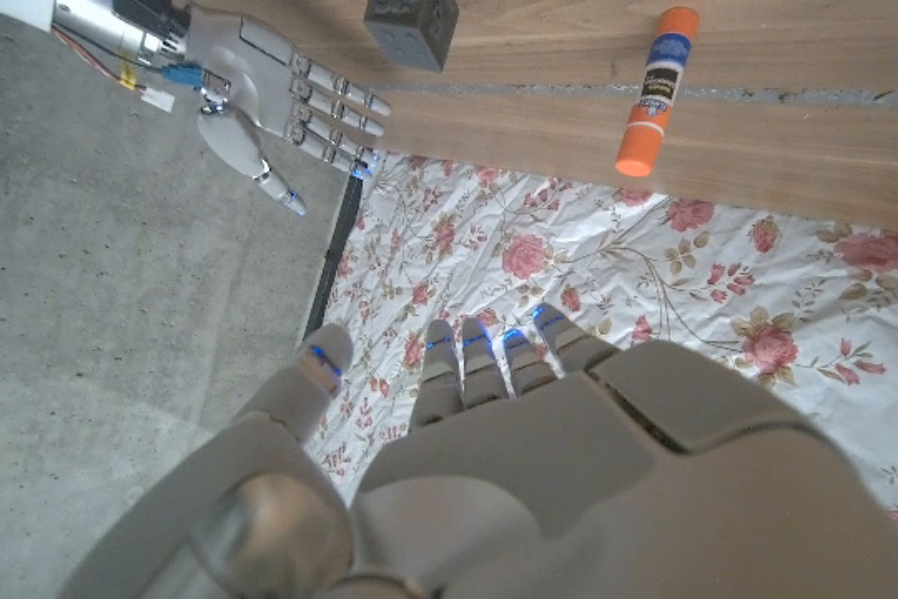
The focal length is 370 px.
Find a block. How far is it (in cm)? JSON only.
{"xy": [409, 27], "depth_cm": 30.1}
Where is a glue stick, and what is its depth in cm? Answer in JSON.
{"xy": [656, 89], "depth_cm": 26.4}
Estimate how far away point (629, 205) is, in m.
0.617
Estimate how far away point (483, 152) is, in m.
0.683
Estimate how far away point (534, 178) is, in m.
0.705
